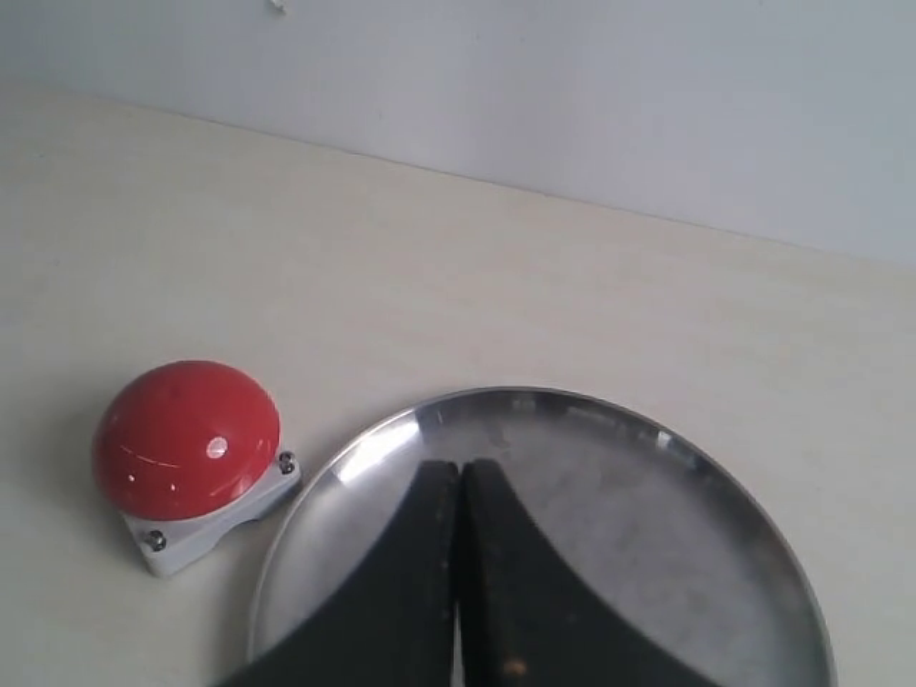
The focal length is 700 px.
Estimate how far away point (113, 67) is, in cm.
73.4
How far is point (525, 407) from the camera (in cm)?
44.2
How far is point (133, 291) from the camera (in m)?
0.53
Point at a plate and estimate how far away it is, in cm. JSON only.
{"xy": [644, 573], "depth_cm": 36.6}
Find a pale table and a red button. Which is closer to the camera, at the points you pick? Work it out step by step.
Pale table: at (430, 274), depth: about 56.0 cm
Red button: at (185, 437), depth: about 35.2 cm
Compare the depths: 35.2 < 56.0
Closer to the camera: red button
